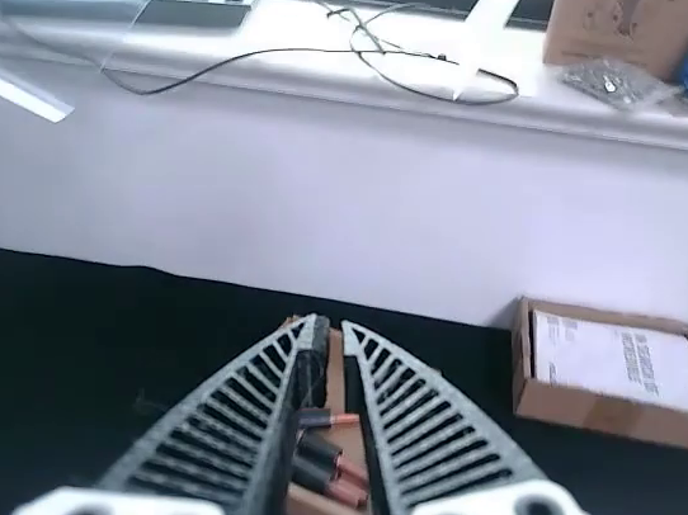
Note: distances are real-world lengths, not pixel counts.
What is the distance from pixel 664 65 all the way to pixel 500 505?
427 millimetres

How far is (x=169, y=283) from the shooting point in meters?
0.646

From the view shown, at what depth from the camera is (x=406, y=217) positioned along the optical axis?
1.802ft

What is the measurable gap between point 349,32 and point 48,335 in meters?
0.407

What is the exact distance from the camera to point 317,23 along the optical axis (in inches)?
19.58

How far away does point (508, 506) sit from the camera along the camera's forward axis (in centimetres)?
7.7

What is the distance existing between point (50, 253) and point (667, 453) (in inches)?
26.43

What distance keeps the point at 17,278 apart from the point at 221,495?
2.136 ft

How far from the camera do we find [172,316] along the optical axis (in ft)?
1.986

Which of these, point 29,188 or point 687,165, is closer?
point 687,165

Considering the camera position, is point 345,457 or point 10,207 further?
point 10,207

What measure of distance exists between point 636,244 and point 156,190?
468 mm

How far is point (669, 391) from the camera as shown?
0.489 metres

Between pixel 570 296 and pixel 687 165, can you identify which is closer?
pixel 687 165

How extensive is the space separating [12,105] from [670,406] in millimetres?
655

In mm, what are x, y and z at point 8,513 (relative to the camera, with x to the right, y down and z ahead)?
(-246, 188, 436)

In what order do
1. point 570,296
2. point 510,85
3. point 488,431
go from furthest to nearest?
1. point 570,296
2. point 510,85
3. point 488,431

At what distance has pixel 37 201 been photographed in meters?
0.632

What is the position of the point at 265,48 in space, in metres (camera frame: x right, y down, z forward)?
(-0.061, -0.164, 0.452)

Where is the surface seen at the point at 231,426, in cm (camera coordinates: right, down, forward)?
(-1.9, 2.9, 10.0)

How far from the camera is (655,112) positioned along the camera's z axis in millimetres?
403

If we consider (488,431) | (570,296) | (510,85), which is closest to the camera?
(488,431)

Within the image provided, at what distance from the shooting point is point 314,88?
0.458 meters
